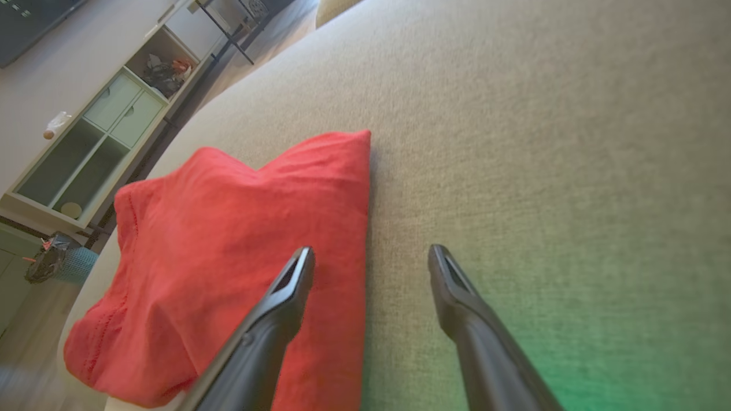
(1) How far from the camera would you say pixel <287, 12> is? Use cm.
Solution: It's 235 cm away.
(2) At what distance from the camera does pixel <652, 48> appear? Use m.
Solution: Roughly 0.10 m.
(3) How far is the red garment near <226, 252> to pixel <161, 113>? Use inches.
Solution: Just about 96 in.
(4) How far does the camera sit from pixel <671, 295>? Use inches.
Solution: Estimated at 3 in.
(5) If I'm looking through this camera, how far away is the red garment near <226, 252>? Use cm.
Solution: 11 cm from the camera.
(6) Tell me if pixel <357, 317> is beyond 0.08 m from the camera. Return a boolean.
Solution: true
